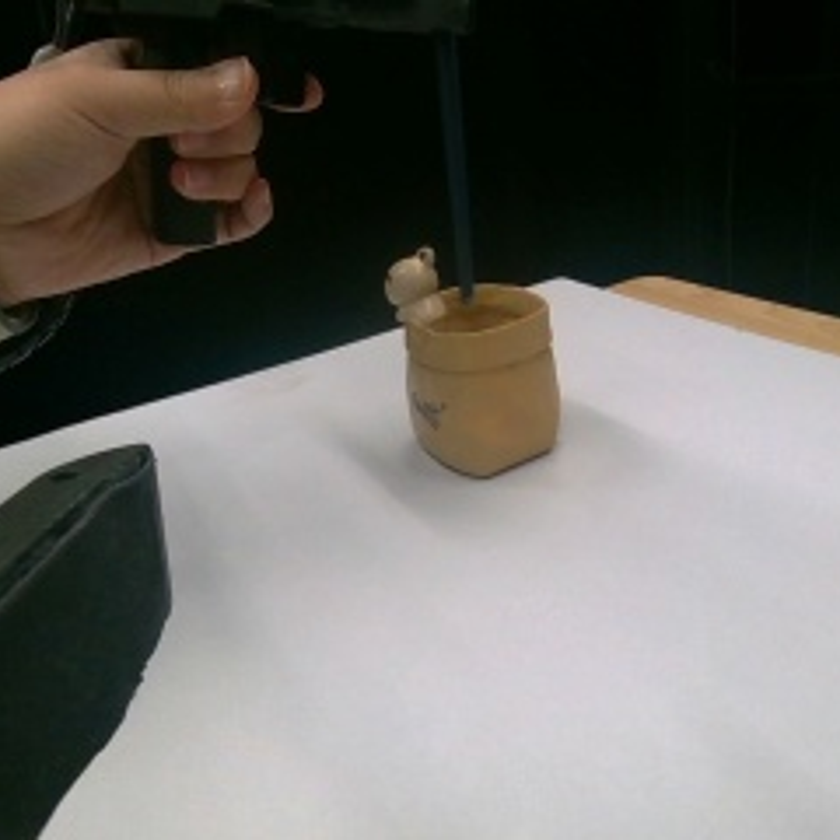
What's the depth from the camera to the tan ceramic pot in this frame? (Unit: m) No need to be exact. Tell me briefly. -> Somewhere near 0.36 meters.
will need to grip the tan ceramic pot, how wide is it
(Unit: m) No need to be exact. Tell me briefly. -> About 0.07 meters.
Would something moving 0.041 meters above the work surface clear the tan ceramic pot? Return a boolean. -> false
